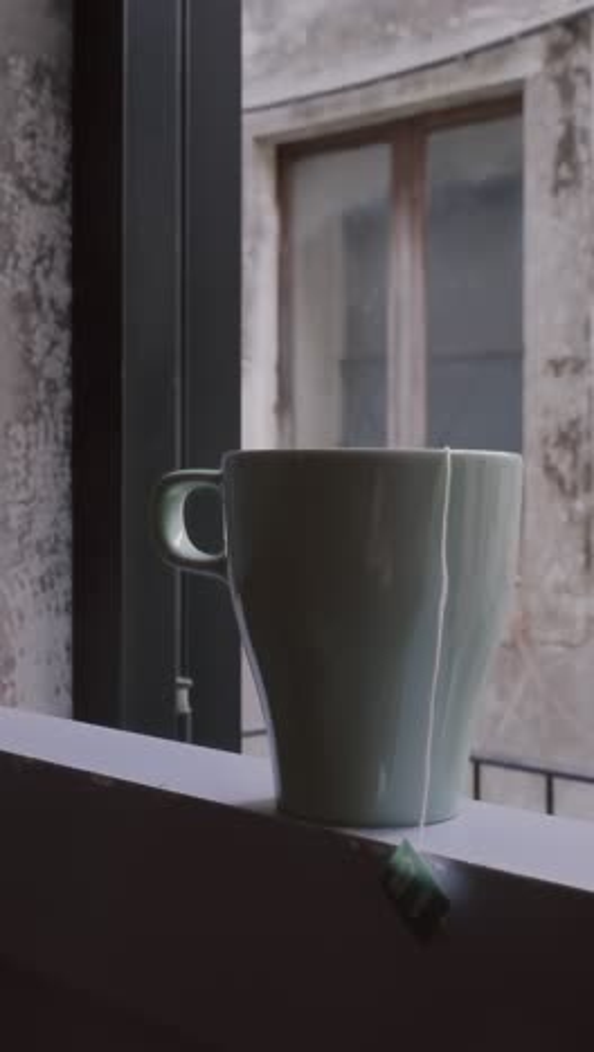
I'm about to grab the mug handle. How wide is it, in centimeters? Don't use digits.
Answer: Two centimetres.
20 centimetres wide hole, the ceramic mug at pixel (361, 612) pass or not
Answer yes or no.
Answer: Yes.
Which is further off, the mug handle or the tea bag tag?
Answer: The mug handle.
